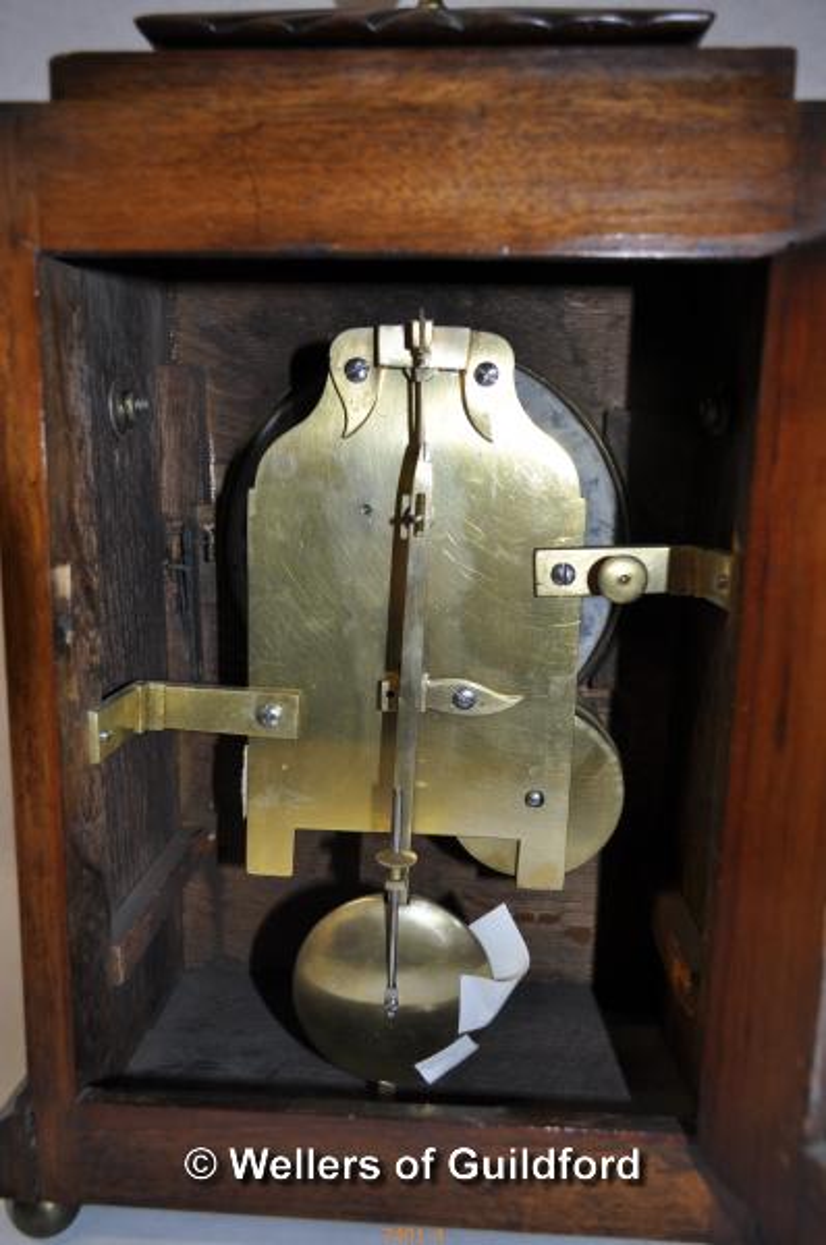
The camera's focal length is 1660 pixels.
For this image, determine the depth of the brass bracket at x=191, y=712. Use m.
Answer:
0.524 meters
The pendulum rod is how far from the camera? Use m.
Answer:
0.509 meters
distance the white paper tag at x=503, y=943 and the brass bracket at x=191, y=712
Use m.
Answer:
0.128 meters
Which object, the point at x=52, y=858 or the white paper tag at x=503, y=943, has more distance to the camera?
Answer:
the white paper tag at x=503, y=943
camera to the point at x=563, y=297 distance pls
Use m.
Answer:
0.545 meters
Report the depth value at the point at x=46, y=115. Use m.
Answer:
0.446 meters
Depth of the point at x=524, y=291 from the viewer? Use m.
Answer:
0.546 meters
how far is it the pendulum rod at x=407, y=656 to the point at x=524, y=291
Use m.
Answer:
0.131 meters
